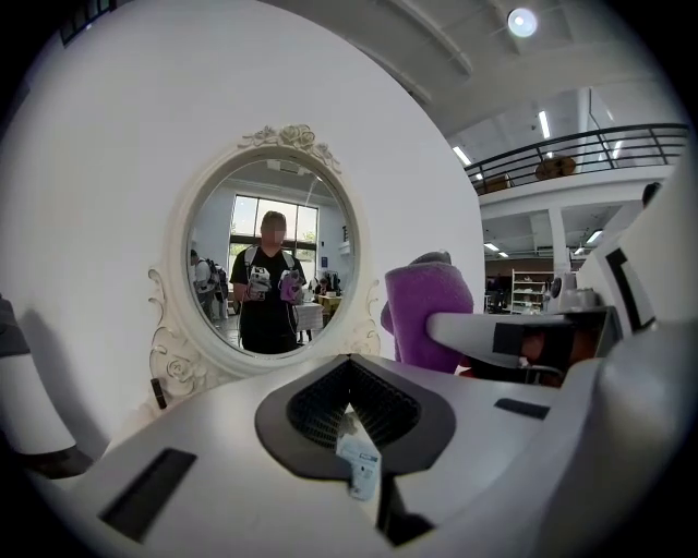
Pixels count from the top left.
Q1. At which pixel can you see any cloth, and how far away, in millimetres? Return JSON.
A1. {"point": [428, 311], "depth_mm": 130}

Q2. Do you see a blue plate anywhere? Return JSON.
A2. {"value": false}

